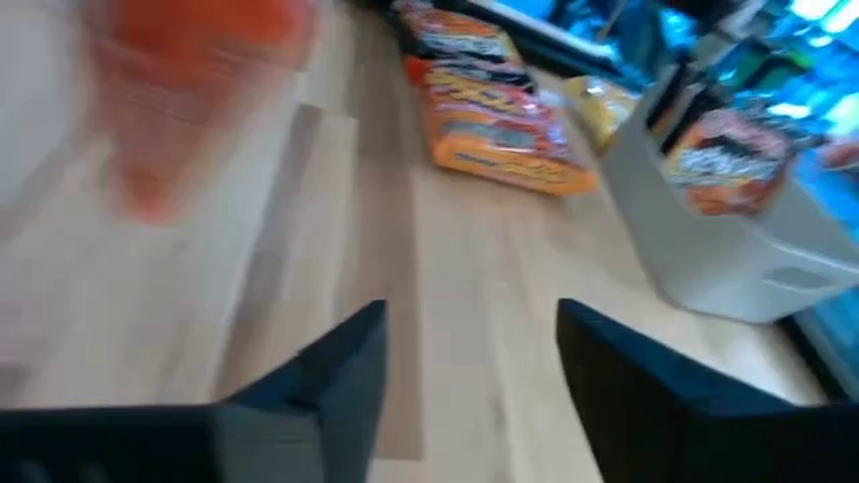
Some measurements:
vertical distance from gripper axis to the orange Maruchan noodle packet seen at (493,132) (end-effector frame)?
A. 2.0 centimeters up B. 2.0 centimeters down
A. 2.0 centimeters up
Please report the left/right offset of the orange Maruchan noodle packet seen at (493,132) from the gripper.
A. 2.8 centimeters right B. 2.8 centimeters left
A. 2.8 centimeters right
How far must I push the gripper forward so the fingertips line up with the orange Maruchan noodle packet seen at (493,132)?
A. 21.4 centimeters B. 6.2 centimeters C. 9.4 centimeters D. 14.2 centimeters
A. 21.4 centimeters
